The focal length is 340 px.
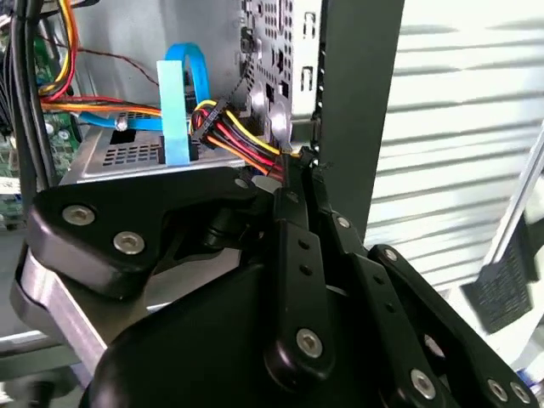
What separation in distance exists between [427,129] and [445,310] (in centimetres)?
35.0

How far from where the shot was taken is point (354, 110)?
16.4 cm

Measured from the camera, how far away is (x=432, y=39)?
339mm

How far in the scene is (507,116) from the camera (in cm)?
42.0

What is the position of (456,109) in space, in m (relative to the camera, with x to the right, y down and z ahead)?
(0.218, -0.110, 0.394)

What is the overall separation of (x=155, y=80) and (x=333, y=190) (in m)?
0.197

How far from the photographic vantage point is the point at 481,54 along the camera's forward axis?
0.363 meters

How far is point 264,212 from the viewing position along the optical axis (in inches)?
4.52

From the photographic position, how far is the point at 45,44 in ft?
0.812

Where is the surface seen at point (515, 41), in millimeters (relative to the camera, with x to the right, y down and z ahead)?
(268, -176, 365)

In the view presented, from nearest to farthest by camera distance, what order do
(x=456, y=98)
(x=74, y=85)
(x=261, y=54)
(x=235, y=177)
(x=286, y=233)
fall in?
(x=286, y=233) → (x=235, y=177) → (x=261, y=54) → (x=74, y=85) → (x=456, y=98)

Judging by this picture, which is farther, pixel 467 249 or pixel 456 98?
pixel 467 249

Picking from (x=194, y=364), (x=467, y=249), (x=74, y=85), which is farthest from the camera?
(x=467, y=249)

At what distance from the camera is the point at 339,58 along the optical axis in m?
0.149

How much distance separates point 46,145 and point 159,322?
0.660 ft

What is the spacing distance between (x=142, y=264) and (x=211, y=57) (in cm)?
26.5

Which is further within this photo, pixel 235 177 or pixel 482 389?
pixel 235 177

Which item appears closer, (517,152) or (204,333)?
(204,333)

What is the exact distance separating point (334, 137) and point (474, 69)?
30.3cm

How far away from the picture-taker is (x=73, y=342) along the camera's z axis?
69mm

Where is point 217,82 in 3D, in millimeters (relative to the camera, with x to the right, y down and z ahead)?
(-49, -109, 305)

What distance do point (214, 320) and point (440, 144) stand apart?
0.425m

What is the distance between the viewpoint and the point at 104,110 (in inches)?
8.78
